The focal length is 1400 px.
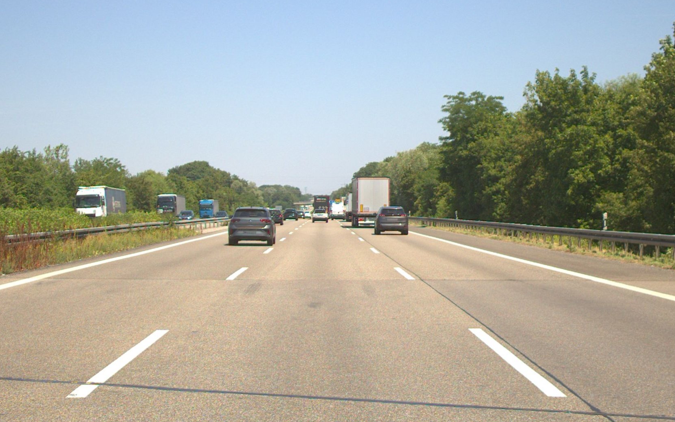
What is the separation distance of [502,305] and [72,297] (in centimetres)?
681

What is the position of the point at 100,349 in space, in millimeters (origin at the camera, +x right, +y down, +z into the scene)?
(-2413, 1394, 14166)

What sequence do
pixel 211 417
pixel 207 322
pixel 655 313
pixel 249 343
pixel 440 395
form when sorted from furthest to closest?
pixel 655 313 → pixel 207 322 → pixel 249 343 → pixel 440 395 → pixel 211 417

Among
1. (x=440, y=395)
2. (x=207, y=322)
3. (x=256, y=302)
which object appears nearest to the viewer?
(x=440, y=395)

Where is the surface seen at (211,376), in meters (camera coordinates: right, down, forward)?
(-1.09, 1.42, 12.03)

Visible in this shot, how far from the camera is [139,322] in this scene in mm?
17319

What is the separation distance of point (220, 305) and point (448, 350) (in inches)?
254

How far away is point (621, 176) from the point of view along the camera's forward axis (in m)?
76.9

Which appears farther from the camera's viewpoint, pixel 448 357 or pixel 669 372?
pixel 448 357

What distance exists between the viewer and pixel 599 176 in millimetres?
72413

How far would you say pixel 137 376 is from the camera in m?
11.9

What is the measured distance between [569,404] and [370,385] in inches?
68.5

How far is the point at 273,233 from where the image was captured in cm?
5325

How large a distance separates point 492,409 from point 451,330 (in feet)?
20.1

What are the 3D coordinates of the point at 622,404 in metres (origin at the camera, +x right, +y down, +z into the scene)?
(2.14, 1.44, 10.46)

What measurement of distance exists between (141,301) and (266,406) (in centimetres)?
1077

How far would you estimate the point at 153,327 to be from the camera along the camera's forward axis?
55.0ft

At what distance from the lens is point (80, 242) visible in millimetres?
38858

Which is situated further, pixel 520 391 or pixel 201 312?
pixel 201 312

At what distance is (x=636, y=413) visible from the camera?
1005 centimetres

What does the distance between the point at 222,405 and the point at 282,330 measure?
598 centimetres

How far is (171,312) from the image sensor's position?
62.7ft

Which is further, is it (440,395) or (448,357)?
(448,357)
